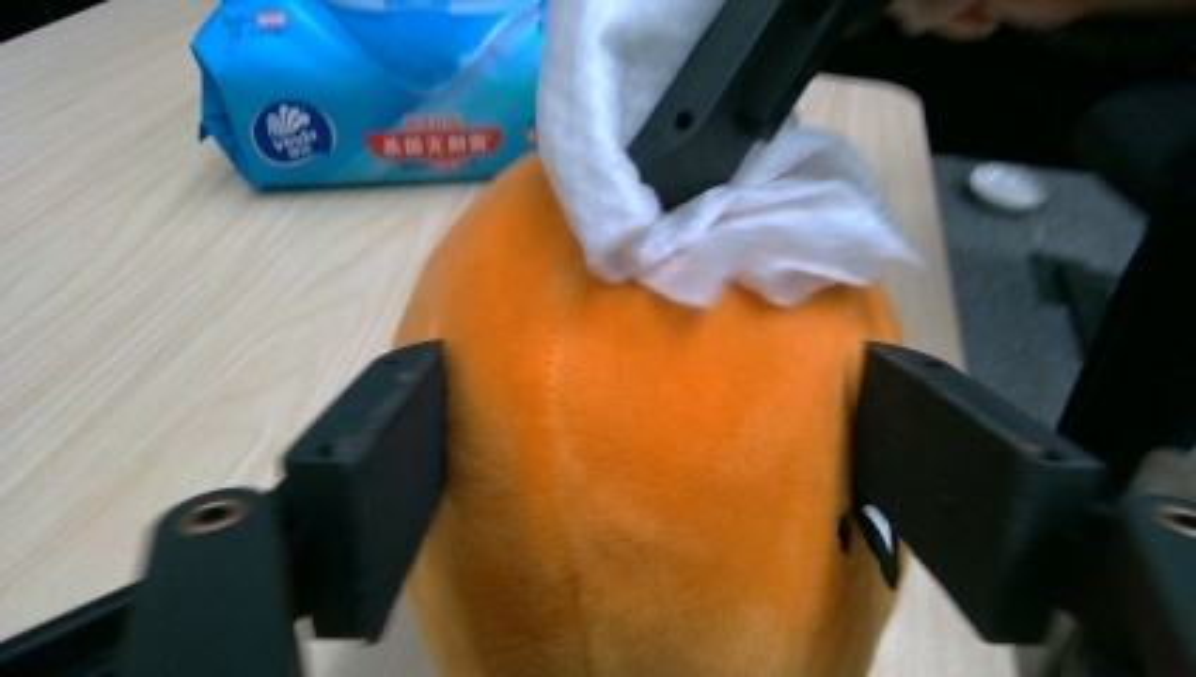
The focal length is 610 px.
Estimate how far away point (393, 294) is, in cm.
24.8
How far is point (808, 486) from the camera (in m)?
0.089
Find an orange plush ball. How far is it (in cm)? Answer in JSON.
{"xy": [644, 548], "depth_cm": 7.6}
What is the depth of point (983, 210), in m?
1.375
